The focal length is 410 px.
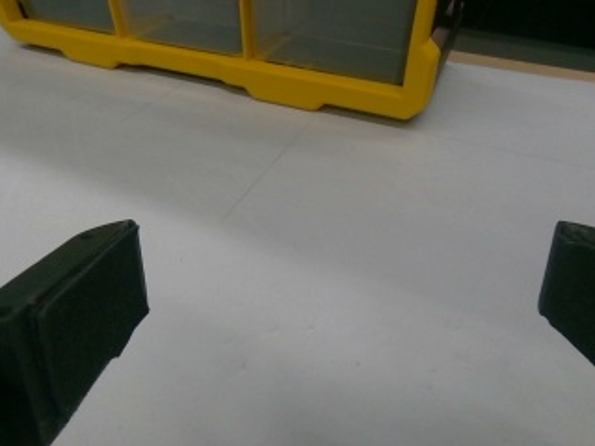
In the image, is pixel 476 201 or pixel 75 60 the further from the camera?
pixel 75 60

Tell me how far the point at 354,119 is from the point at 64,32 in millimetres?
268

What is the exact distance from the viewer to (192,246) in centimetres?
19.6

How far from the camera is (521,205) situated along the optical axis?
0.217m

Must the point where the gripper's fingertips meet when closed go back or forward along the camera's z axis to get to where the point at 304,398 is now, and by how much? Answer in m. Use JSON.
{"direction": "forward", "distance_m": 0.028}

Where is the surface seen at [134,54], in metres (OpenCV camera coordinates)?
(-0.134, -0.139, 0.336)

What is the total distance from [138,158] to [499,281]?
214mm

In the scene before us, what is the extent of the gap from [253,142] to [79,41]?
8.21 inches

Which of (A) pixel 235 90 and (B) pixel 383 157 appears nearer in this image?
(B) pixel 383 157

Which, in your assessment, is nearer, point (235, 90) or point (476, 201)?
point (476, 201)

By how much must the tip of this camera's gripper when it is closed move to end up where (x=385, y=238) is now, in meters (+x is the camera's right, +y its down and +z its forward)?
(0.032, 0.001, 0.087)

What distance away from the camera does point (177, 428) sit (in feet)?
0.435

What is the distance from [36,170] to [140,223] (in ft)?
0.293

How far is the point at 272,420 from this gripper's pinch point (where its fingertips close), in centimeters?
6.7

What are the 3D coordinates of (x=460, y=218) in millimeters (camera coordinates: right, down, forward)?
(86, -2, 210)

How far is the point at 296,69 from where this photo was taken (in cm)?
29.0

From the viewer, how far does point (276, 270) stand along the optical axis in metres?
0.184

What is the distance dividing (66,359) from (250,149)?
0.682ft

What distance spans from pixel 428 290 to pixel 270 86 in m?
0.194

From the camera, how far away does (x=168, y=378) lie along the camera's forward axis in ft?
0.478

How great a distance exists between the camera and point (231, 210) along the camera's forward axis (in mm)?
215

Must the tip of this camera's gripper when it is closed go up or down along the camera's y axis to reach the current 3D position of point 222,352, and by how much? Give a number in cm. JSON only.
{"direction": "down", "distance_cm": 4.2}

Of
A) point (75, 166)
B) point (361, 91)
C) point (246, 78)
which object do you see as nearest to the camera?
point (75, 166)

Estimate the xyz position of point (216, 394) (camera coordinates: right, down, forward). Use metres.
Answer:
(-0.028, 0.060, 0.141)

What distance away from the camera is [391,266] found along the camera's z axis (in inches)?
7.28

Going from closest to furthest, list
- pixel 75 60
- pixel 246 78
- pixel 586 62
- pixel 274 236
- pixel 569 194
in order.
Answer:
pixel 274 236 < pixel 569 194 < pixel 246 78 < pixel 75 60 < pixel 586 62

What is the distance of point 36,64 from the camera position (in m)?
0.365
